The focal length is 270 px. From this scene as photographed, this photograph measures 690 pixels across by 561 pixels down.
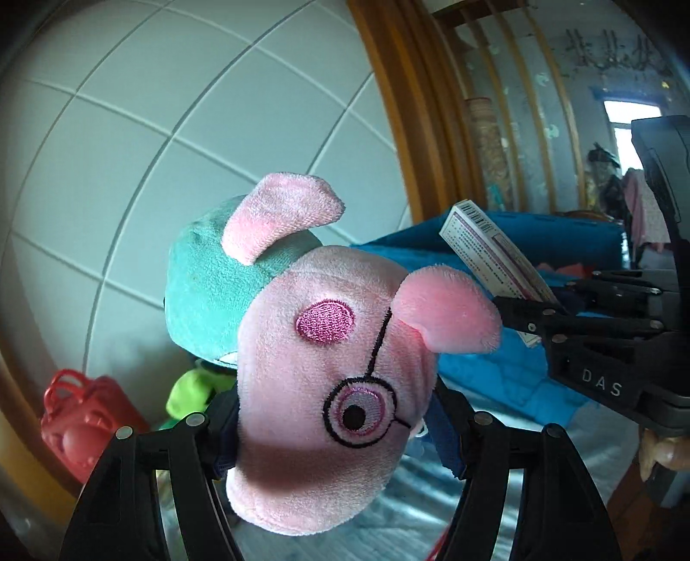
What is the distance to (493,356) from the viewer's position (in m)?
0.357

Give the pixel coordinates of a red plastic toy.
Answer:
[82, 423]

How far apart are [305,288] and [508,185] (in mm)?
1567

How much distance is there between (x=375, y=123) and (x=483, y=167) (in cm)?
65.9

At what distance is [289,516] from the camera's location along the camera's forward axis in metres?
0.064

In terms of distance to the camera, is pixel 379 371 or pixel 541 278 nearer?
pixel 379 371

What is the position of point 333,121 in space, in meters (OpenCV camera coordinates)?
(-0.024, -0.590, 0.770)

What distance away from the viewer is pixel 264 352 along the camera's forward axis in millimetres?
82

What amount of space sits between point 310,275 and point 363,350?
0.100 ft

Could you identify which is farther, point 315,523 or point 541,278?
point 541,278

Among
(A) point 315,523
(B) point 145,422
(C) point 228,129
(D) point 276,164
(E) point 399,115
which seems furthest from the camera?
(E) point 399,115

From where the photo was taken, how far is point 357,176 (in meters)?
0.866

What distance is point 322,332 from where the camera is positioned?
8.2 cm

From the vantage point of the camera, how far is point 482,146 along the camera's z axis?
111.6 centimetres

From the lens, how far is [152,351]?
598mm

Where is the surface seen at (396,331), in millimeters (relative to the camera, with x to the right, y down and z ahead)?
(18, 12, 83)

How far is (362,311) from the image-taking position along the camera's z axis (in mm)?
84

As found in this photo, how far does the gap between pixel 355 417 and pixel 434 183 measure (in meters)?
1.041

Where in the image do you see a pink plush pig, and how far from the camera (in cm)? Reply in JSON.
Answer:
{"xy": [328, 371], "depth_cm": 7.7}
